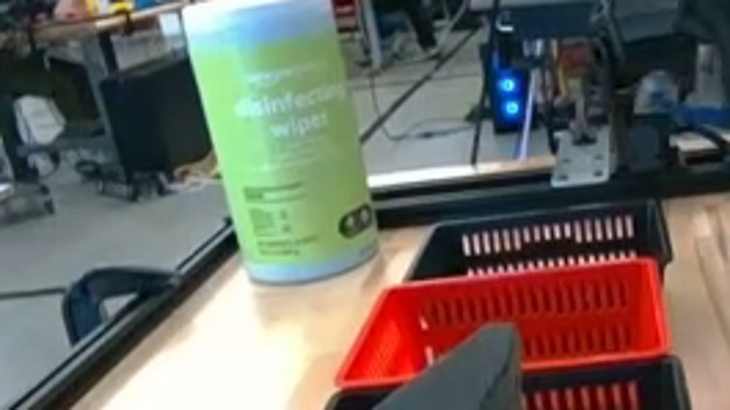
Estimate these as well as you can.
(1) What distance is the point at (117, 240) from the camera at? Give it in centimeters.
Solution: About 376.0 centimeters.
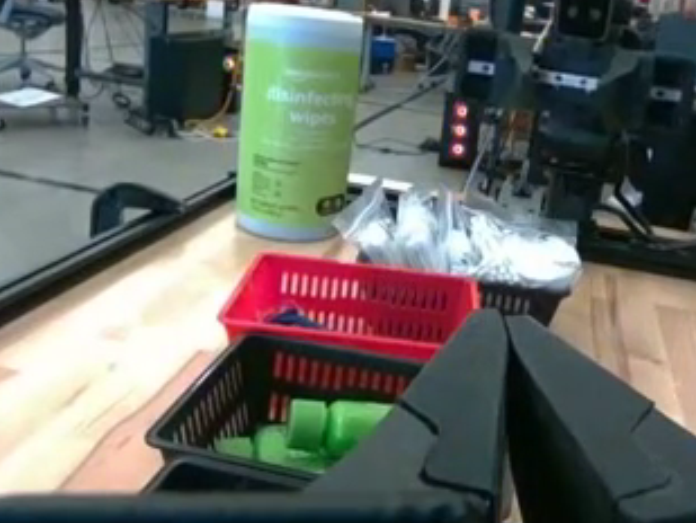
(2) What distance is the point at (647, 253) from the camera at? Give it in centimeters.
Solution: About 74.1 centimeters.
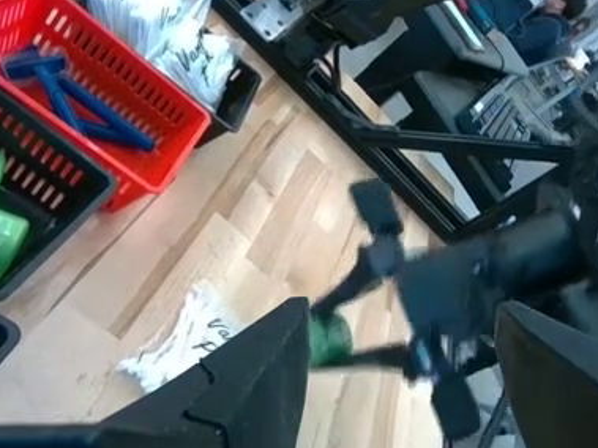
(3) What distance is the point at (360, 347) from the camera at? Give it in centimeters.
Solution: About 49.6 centimeters.
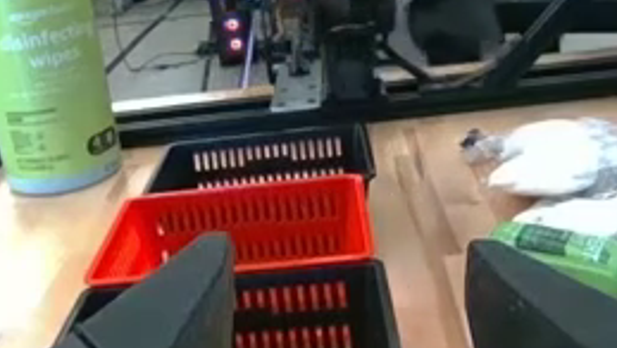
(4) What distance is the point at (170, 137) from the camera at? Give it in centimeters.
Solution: About 86.7 centimeters.
